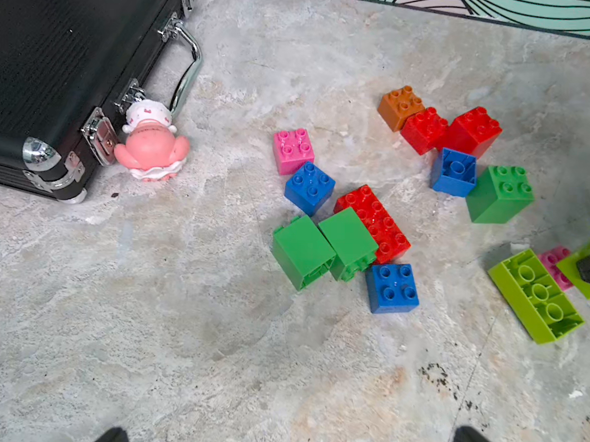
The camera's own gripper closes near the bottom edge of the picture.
How should I move, left or right, to get my gripper in line with the upturned blue brick seen at <453, 172>? Reply in plain English.

Relative to my fingers, the upturned blue brick seen at <453, 172> is on my right.

how far the orange brick seen at <401, 105> from gripper fingers
Reply in plain English.

The orange brick seen at <401, 105> is located 31.9 centimetres from the end effector's fingertips.

In a straight line, how far is the upright green brick seen at <500, 193> from the fingertips? Reply in plain English.

Measured at the fingertips, my distance to the upright green brick seen at <500, 193> is 26.8 centimetres.

What's the forward offset of the long red brick seen at <375, 222> from the fingertips along the tool axis? Reply in plain English.

The forward offset of the long red brick seen at <375, 222> from the gripper's fingertips along the tool axis is 19.5 centimetres.

Does aligning the hand with the long red brick seen at <375, 222> involve moving right?

yes

How far must the end effector move forward until its tips are level with the upturned blue brick seen at <453, 172>? Reply in plain English.

The fingertips would draw even with the upturned blue brick seen at <453, 172> after a forward move of 23.8 centimetres.

Give the vertical distance between the gripper's pointing direction and the upturned blue brick seen at <453, 172> in the hand-mounted camera view. Reply in plain English.

For the arm to point straight at the upturned blue brick seen at <453, 172>, its up/down shift in the gripper's own frame is 0.5 centimetres up.

